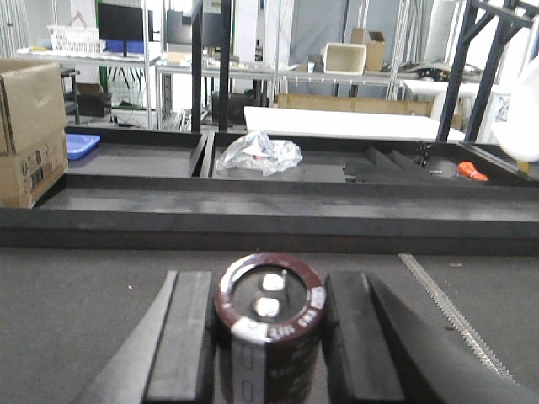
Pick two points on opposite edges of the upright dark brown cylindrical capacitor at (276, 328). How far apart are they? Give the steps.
True span ≈ 2.3 cm
Endpoints: (220, 328), (319, 328)
Apparent span = 319 - 220 = 99 px
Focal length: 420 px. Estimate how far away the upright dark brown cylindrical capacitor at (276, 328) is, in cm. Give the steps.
Depth = focal length × true span / apparent span = 420 × 2.3 / 99 = 9.8 cm
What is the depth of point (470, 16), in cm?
174.5
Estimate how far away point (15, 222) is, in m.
0.722
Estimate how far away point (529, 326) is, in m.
0.628
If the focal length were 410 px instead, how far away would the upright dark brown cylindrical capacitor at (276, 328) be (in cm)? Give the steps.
Depth = focal length × true span / apparent span = 410 × 2.3 / 99 = 9.5 cm
